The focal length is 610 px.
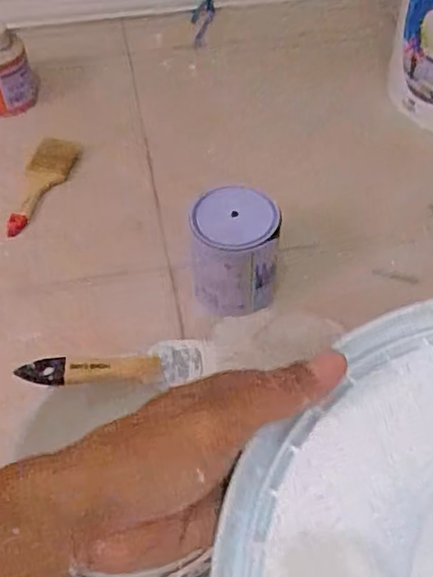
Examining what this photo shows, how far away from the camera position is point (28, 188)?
2.992 ft

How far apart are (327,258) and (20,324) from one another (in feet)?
1.709

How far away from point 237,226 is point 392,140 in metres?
0.459

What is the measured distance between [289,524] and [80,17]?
3.534 ft

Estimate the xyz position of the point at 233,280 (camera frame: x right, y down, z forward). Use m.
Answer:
(0.020, -0.009, 0.703)

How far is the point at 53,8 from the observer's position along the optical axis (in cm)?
111.5

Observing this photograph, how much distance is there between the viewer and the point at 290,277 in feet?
3.498

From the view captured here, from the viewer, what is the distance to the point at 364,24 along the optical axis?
3.543 ft

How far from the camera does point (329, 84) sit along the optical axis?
113.4cm

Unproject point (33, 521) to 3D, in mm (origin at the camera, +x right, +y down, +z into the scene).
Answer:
(-78, 100, 257)

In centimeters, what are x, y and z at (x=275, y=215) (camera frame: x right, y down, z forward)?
(6.7, -8.2, 69.3)

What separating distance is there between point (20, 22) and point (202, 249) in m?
0.686

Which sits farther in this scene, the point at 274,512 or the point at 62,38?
the point at 62,38

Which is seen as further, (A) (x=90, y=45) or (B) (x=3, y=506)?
(A) (x=90, y=45)

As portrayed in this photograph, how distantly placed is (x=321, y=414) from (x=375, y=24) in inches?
37.43

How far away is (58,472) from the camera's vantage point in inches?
10.17

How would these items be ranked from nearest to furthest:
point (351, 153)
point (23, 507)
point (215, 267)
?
1. point (23, 507)
2. point (215, 267)
3. point (351, 153)

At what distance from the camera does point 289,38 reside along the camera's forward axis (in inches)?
44.59

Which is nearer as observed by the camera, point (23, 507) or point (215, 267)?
point (23, 507)

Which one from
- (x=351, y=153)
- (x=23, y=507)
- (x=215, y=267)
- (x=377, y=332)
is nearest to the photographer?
(x=23, y=507)

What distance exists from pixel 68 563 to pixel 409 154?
893 millimetres

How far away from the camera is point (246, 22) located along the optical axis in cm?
112.6

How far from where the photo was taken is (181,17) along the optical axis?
1.151 meters
